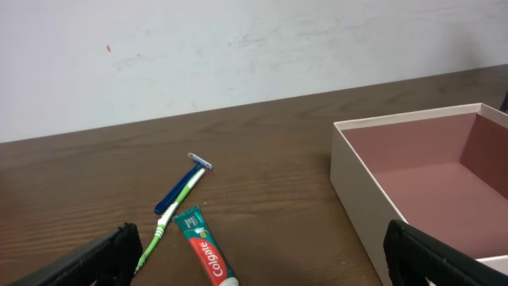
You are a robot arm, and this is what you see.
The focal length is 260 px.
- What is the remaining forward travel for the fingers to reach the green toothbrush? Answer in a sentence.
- In the gripper's forward direction, the gap from the tips to the green toothbrush measures 172mm.
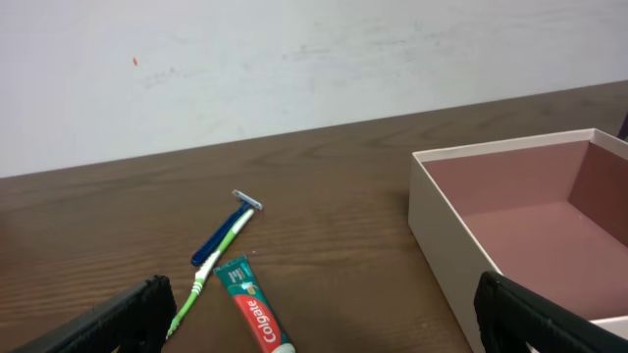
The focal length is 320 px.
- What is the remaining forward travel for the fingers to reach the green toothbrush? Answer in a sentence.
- In the gripper's forward direction, the gap from the tips to the green toothbrush measures 183mm.
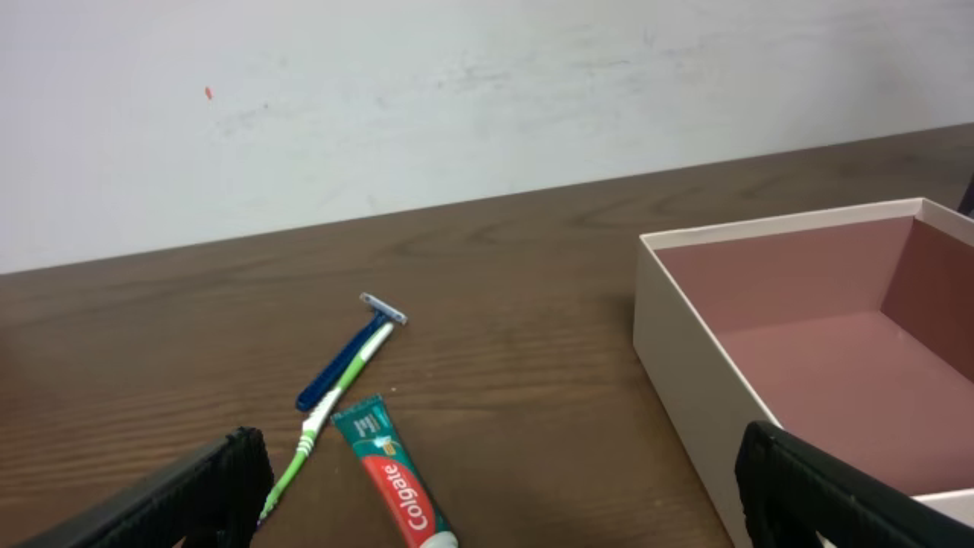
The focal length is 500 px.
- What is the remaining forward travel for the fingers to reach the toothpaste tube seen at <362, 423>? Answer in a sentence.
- In the gripper's forward direction, the gap from the tips to the toothpaste tube measures 169mm.
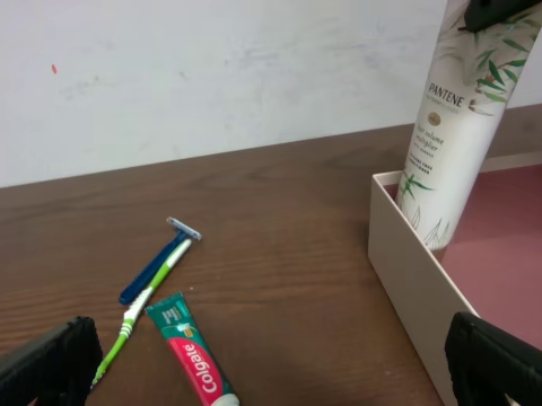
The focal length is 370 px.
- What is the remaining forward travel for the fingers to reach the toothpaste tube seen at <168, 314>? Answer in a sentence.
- In the gripper's forward direction, the gap from the tips to the toothpaste tube seen at <168, 314> measures 169mm.
